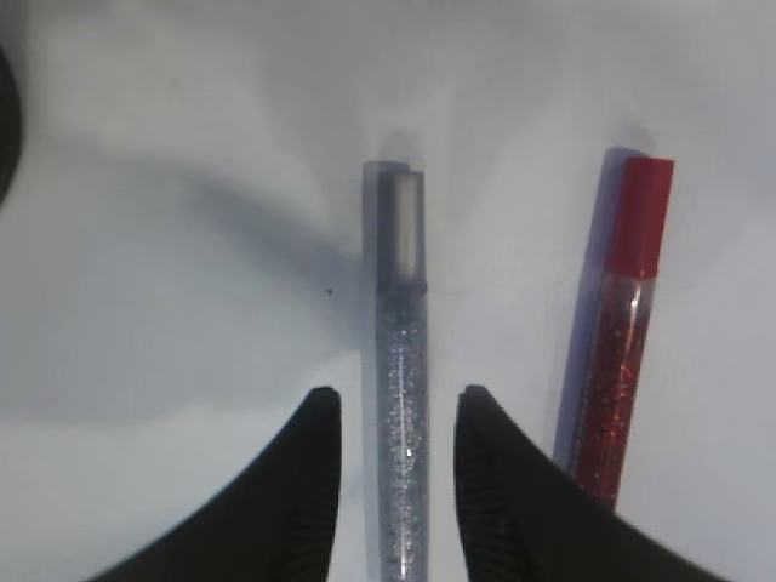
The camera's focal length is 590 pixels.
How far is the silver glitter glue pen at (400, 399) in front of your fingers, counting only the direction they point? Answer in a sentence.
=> For the fingertips to be even with the silver glitter glue pen at (400, 399), the arm must advance 0.040 meters.
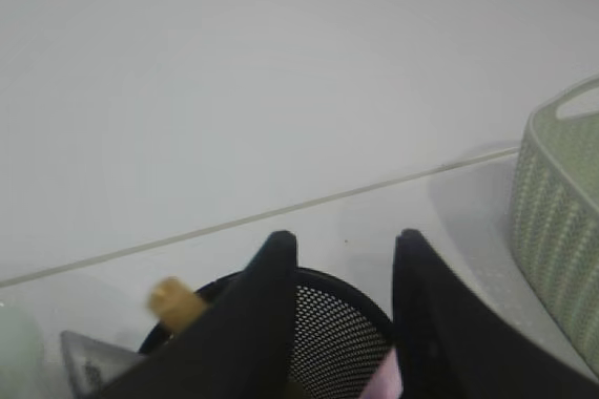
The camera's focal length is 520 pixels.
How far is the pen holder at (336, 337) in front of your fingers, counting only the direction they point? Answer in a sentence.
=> For the fingertips to be even with the pen holder at (336, 337), the arm must advance 0.038 meters.
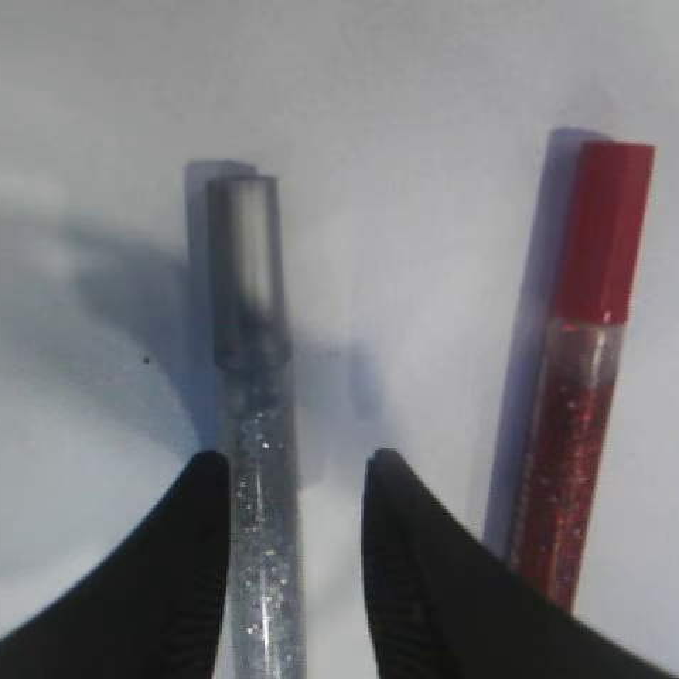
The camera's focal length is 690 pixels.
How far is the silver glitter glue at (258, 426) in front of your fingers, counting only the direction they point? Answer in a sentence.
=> For the fingertips to be even with the silver glitter glue at (258, 426), the arm must advance 0.009 meters.
